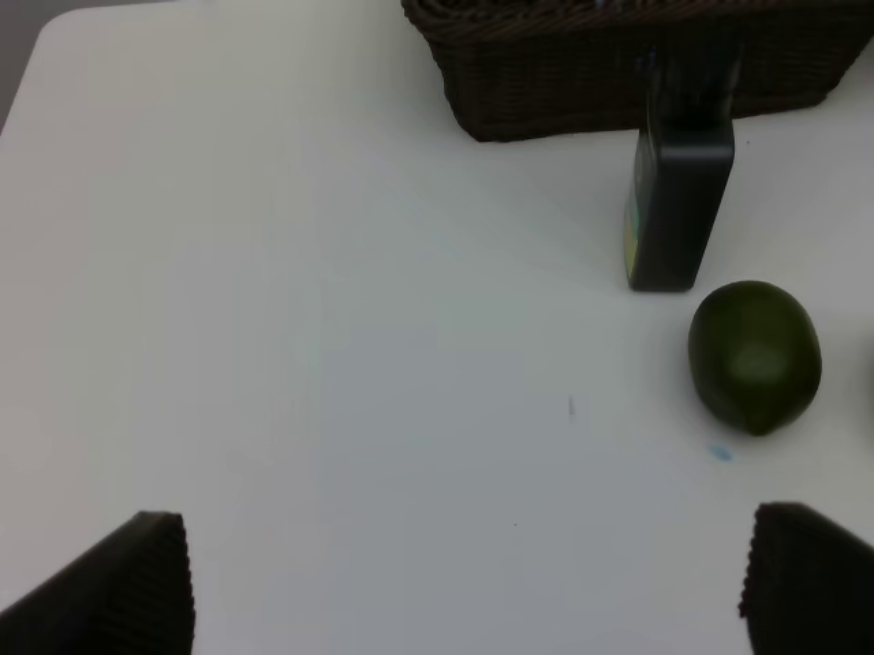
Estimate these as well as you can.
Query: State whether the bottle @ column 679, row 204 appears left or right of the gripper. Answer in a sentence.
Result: I'm going with right.
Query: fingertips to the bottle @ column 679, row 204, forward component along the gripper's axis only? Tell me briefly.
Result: The bottle @ column 679, row 204: 10.9 inches.
